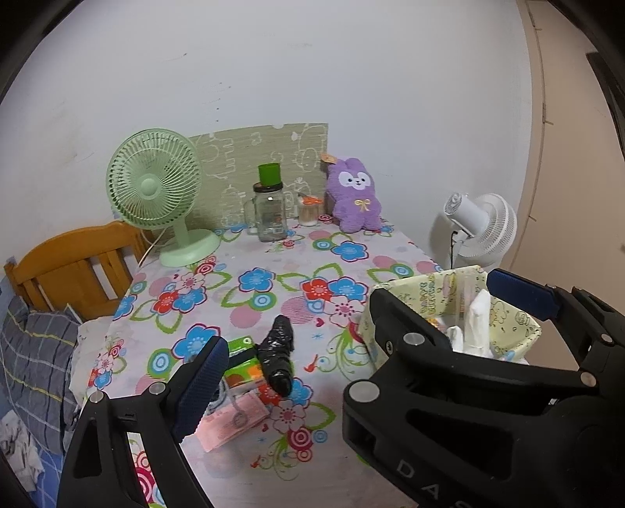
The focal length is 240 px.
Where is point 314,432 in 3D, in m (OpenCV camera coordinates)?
(-0.001, 0.176, 0.225)

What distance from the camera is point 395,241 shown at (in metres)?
0.581

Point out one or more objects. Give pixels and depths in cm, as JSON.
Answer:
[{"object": "pink packet", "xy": [234, 420], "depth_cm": 22.3}, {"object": "green packet", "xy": [245, 375], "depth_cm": 26.1}]

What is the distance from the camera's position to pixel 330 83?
20.08 inches

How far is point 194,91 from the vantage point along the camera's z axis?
1.419ft

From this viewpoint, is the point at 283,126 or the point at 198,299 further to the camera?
the point at 283,126

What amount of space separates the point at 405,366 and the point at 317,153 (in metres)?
0.671

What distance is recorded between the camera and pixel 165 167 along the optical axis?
0.349m

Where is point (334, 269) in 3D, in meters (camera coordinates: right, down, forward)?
(0.040, -0.007, 0.482)

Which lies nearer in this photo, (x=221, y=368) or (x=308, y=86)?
(x=221, y=368)

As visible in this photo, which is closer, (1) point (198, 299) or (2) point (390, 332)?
(2) point (390, 332)

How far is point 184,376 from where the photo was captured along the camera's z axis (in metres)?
0.079

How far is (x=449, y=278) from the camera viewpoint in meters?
0.300

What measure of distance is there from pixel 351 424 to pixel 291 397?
24.0 centimetres

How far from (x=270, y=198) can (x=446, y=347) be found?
1.714 feet

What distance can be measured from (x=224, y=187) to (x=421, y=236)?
28.91 inches

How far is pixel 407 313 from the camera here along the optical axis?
8.8 centimetres

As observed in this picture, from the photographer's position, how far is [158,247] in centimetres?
59.0
